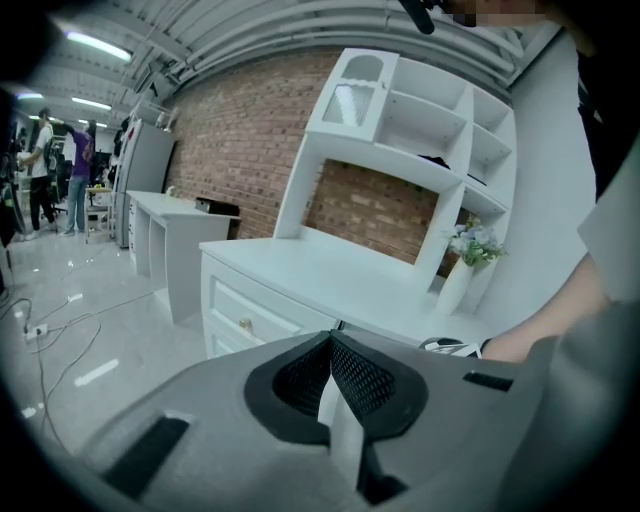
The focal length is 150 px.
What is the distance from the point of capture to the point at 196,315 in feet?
2.874

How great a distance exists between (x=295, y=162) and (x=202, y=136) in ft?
4.676

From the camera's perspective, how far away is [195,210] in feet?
2.542

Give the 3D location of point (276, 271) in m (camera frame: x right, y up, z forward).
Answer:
(-0.108, -0.037, 0.340)

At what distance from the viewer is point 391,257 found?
2.511ft

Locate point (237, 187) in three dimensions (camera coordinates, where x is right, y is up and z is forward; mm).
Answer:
(-655, 521, 1006)

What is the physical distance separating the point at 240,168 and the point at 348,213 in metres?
0.897

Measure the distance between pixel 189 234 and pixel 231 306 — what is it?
678 mm

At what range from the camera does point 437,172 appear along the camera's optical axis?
0.480 m

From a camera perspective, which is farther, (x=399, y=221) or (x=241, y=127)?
(x=241, y=127)

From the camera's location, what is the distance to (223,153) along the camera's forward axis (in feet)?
3.268

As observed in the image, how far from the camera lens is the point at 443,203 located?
577 millimetres

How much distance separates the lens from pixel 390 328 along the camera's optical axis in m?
0.248

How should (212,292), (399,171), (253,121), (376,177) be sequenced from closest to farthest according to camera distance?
(212,292)
(399,171)
(376,177)
(253,121)

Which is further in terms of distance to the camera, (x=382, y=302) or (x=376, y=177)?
(x=376, y=177)

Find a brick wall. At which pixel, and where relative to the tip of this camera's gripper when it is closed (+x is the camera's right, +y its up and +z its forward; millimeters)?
[259,151], offset (-469, 808, 809)

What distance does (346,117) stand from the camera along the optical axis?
0.491 metres

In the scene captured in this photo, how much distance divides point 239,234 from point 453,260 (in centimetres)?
144.8
